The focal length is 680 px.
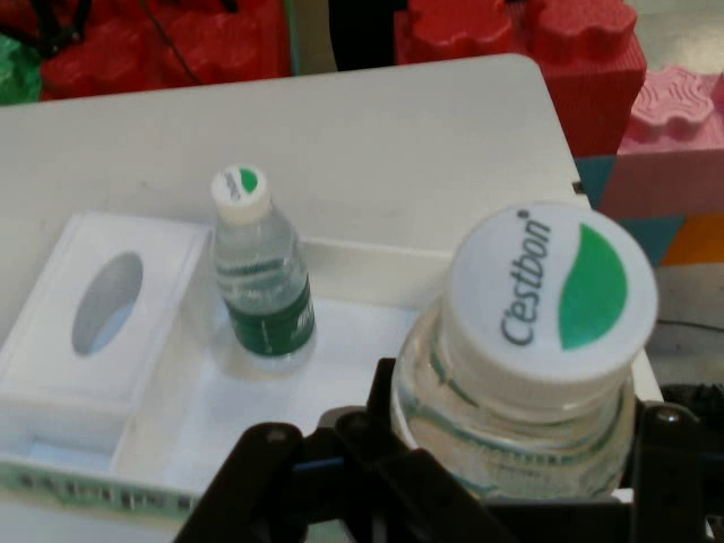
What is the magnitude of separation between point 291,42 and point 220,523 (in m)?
0.997

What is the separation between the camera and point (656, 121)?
94.8 cm

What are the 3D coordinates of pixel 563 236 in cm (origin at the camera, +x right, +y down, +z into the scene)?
(3.5, -0.6, 12.0)

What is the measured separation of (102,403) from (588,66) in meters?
0.682

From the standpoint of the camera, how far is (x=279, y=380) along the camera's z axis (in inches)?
20.69

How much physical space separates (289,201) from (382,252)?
6.46 inches

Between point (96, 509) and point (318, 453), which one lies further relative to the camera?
point (96, 509)

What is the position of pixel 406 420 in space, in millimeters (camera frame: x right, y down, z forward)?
(9, 32, 145)

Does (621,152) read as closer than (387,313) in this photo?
No

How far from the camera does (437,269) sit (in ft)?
1.661

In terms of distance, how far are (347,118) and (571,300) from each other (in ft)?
1.974

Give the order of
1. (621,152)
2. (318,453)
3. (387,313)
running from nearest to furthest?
(318,453) → (387,313) → (621,152)

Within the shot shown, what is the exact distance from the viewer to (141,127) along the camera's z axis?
2.296 feet

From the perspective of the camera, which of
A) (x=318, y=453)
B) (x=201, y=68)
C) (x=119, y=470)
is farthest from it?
(x=201, y=68)

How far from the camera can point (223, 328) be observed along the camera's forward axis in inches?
21.70

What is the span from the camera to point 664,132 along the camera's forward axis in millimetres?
960

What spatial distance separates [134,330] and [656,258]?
98.0cm

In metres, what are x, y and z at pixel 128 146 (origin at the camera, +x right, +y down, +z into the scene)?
(-0.233, -0.124, 0.685)

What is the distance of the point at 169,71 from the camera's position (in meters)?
0.862

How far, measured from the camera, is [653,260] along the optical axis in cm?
119.8

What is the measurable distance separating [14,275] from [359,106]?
0.359 m

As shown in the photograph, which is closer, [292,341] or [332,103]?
[292,341]

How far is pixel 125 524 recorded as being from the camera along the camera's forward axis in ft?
1.556
